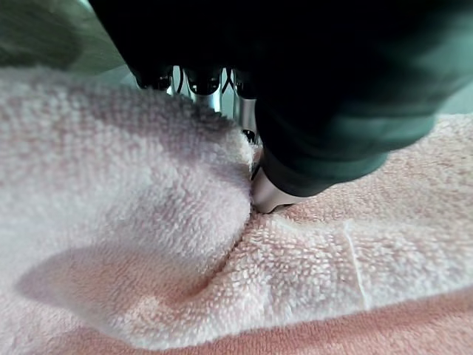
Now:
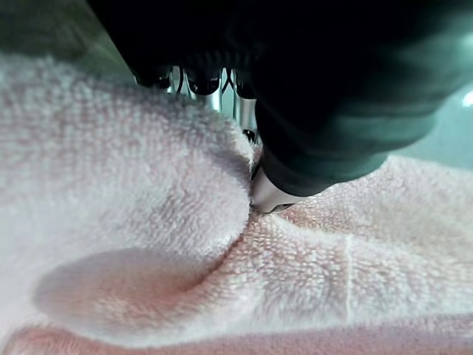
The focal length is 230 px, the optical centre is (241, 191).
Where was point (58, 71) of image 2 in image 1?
moved
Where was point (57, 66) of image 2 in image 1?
moved
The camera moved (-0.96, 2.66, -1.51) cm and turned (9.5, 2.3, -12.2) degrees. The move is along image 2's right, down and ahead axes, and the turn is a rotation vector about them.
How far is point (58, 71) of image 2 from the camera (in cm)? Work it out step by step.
Match in image 1: it moved, so can't triangulate
Estimated depth ≈ 8.6 cm
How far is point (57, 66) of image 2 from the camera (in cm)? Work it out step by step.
Match in image 1: it moved, so can't triangulate
Estimated depth ≈ 8.6 cm
